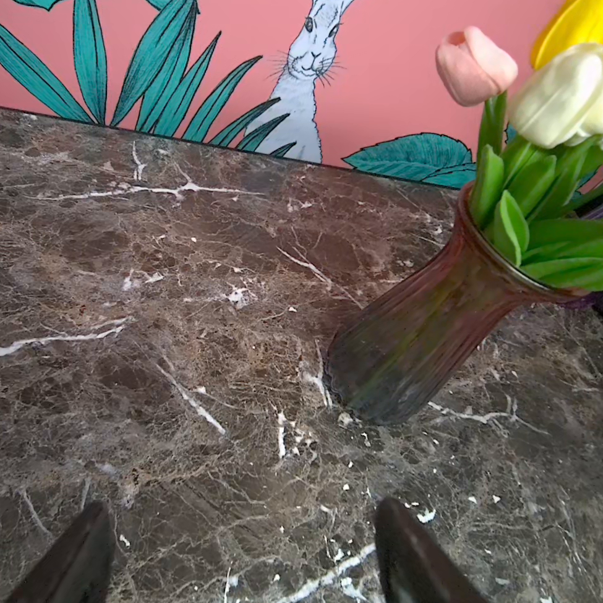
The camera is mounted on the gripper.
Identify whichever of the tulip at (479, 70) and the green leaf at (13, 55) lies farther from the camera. green leaf
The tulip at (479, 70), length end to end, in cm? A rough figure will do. 4
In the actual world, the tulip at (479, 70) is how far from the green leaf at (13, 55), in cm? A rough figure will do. 51
